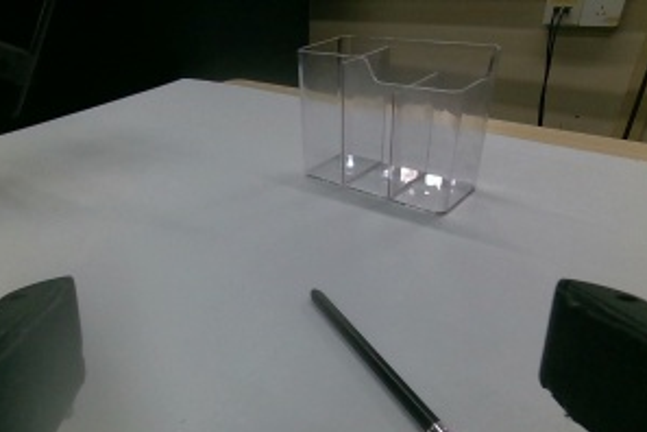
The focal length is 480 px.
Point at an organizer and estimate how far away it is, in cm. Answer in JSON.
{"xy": [399, 121], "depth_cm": 31.2}
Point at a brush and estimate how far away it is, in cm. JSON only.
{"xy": [395, 382], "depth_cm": 20.4}
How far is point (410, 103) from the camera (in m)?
0.301
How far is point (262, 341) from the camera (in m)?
0.240
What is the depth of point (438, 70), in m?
0.331
